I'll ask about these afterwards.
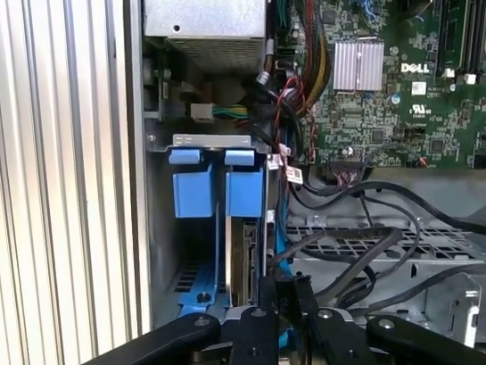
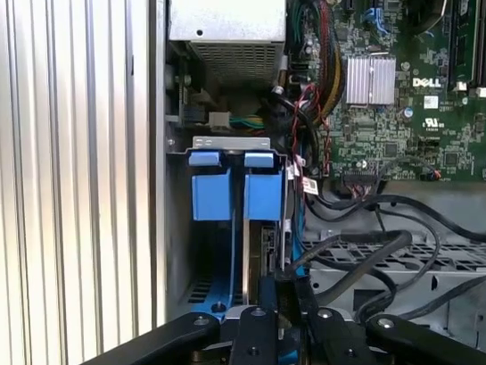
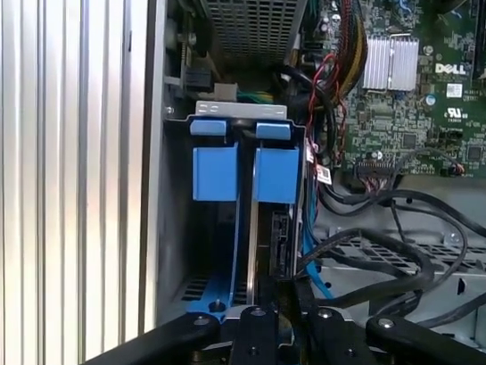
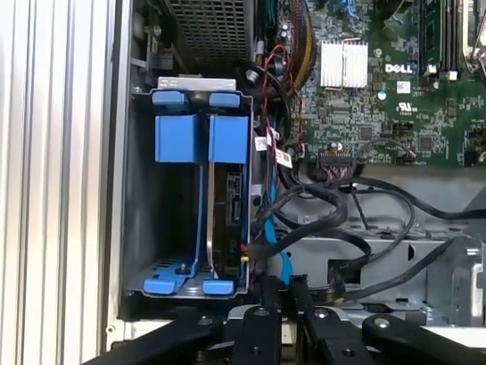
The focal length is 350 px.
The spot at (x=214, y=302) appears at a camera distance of 20 cm.
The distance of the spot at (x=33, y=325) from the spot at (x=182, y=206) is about 19 cm.
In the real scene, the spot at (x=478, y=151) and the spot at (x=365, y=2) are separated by 18 cm, point to point.
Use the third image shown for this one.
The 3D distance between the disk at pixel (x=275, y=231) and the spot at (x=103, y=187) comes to 21 cm.
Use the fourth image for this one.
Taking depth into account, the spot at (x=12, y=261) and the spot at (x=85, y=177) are 11 cm apart.
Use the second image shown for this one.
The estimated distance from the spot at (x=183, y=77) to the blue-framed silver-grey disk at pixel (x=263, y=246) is 11 cm.
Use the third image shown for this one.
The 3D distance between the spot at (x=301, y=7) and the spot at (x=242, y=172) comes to 9 cm.
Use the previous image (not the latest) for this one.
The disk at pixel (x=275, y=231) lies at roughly 18 cm from the camera.
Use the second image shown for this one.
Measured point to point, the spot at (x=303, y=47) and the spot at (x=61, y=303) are 35 cm apart.
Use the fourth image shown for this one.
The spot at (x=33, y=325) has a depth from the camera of 34 cm.
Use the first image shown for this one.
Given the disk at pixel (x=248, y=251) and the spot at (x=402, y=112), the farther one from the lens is the spot at (x=402, y=112).
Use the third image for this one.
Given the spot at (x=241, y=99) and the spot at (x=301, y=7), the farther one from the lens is the spot at (x=241, y=99).
